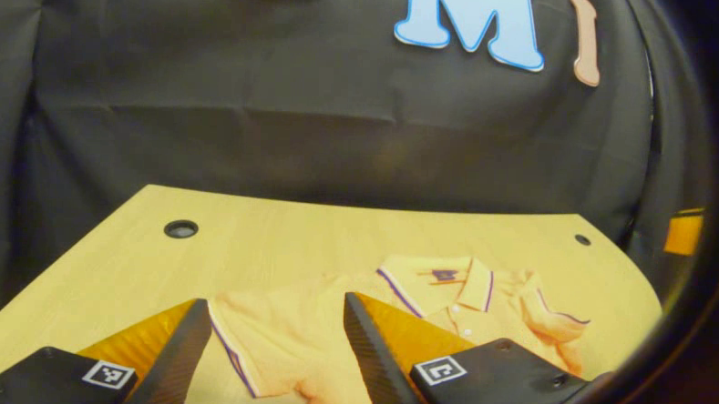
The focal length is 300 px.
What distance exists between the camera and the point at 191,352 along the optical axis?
0.099 meters

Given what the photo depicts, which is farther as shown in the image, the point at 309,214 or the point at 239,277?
the point at 309,214

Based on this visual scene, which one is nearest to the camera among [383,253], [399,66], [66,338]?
[66,338]

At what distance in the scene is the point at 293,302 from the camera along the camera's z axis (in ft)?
1.070

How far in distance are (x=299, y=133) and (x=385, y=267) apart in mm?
357

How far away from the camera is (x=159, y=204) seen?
1.464 feet

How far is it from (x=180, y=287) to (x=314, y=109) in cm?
45.9

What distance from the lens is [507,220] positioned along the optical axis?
644 millimetres

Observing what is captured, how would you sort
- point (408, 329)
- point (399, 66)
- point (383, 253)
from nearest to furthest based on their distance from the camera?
point (408, 329) → point (383, 253) → point (399, 66)

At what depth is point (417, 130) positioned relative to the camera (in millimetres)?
616

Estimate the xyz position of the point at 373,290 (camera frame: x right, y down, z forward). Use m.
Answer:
(0.024, 0.135, 0.378)

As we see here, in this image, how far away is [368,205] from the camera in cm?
67.0

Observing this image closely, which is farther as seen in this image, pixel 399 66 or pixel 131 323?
pixel 399 66

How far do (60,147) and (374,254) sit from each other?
802 millimetres

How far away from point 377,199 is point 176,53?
583 mm

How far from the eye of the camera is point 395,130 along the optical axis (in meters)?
0.611

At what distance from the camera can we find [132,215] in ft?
1.272

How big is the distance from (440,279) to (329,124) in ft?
1.324

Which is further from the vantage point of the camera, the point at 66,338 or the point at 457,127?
the point at 457,127

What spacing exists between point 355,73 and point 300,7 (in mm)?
204

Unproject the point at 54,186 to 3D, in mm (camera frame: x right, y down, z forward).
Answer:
(-812, -16, 464)

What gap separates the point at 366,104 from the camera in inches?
23.08

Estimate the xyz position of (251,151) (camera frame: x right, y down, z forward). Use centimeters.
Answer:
(-22.9, -12.2, 58.0)
